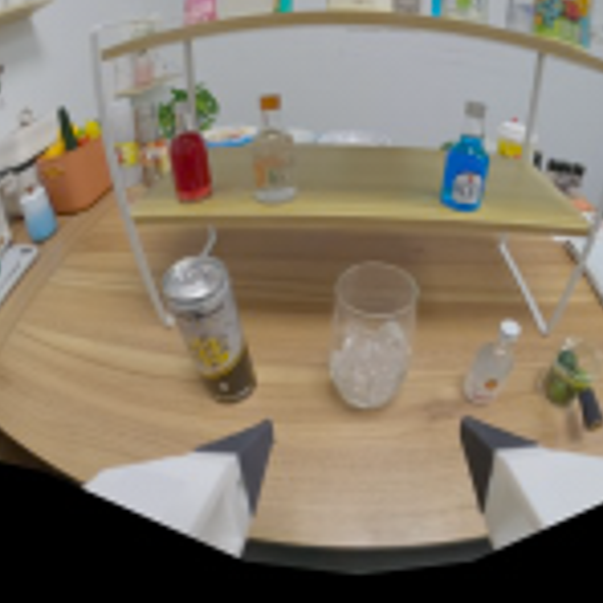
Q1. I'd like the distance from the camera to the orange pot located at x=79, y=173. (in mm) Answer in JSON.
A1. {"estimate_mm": 641}

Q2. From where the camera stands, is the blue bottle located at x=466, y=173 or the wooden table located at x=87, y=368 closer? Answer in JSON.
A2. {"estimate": "blue bottle"}

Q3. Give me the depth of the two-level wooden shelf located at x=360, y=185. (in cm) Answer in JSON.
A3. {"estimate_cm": 33.8}

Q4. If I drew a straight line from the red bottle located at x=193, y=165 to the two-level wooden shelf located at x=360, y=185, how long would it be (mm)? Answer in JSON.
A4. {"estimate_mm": 165}

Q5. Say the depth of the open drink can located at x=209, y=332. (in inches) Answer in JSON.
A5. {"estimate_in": 10.8}

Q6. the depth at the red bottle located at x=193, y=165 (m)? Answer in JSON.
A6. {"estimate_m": 0.304}

